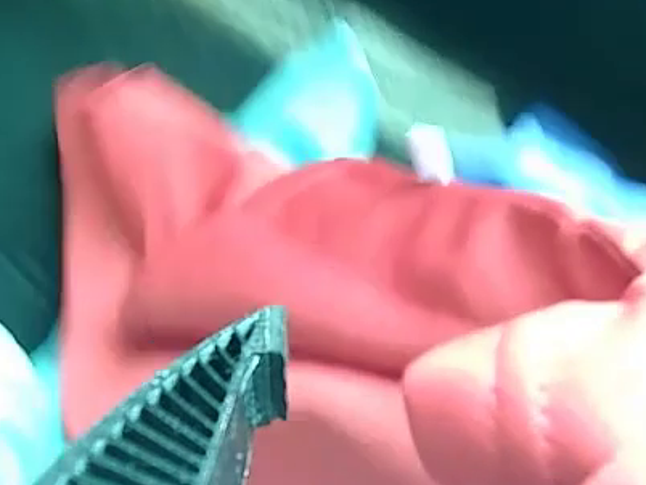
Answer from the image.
<question>How much is the distance from the spot at pixel (405, 12) to the spot at pixel (193, 418) (centimetres)? No need to be exact.</question>
<answer>Approximately 30 centimetres</answer>
<question>Tell me how far into the scene the spot at pixel (405, 12) sits, measured from the camera. [centimetres] No need to be exact.</question>
<answer>Approximately 36 centimetres</answer>
<question>Nearer to camera: the spot at pixel (508, 69), or the spot at pixel (193, 418)?</question>
<answer>The spot at pixel (193, 418)</answer>
<question>What's the depth to the spot at pixel (164, 423) (centimetres)? No need to be exact.</question>
<answer>Approximately 10 centimetres</answer>
<question>how far is the spot at pixel (81, 7) from the spot at pixel (164, 423) in real life
[centimetres] No need to be exact.</question>
<answer>Approximately 28 centimetres</answer>
<question>How far off is the spot at pixel (441, 74) from whoever took this picture (centimetres)? No need to be exact.</question>
<answer>Approximately 36 centimetres</answer>
